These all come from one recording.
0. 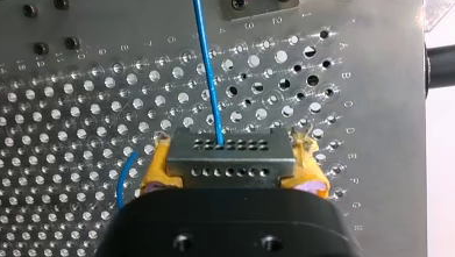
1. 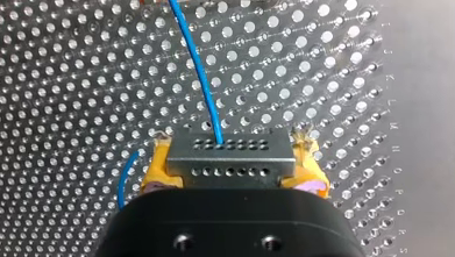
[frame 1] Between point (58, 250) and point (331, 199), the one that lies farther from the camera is point (58, 250).
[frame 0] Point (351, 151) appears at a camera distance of 26.0 centimeters.
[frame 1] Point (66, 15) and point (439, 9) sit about 32.3 centimeters from each other.
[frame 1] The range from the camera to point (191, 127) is 34.5 centimeters.
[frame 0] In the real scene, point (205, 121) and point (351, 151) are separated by 11.5 centimeters, point to point.
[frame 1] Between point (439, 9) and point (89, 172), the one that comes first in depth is point (439, 9).
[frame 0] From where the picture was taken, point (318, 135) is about 26.3 centimeters away.
